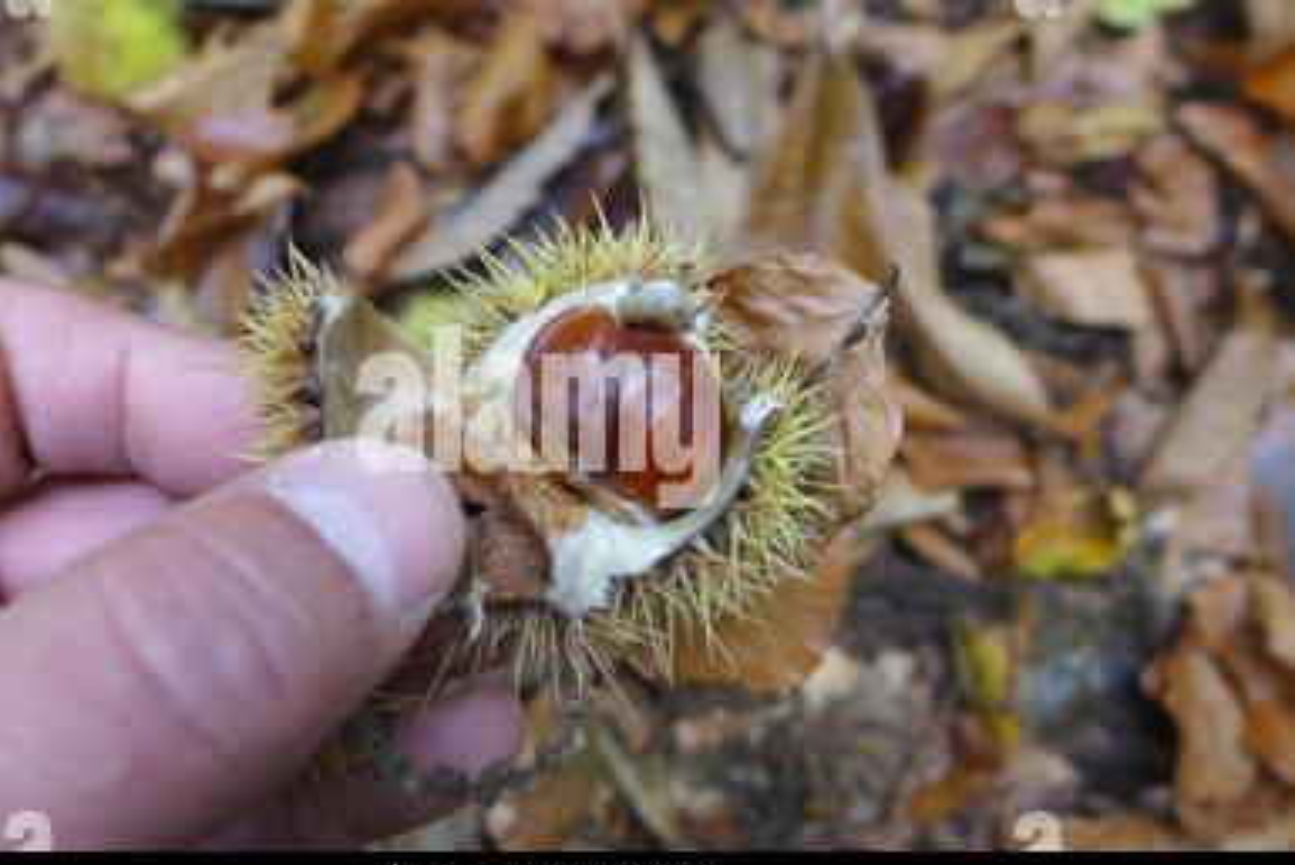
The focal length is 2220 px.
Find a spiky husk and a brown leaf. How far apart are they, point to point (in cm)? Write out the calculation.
Spiky husk: at (650, 597), depth ≈ 22.4 cm
Brown leaf: at (825, 355), depth ≈ 23.4 cm
Offset across the image ≈ 3.1 cm
Depth offset = 23.4 - 22.4 = 1.0 cm
Straight-line distance = √(offset across the image² + depth offset²) = √(3.1² + 1.0²) = 3.3 cm
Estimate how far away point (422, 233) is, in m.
0.346
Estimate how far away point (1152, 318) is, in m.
0.340
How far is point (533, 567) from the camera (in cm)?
22.1
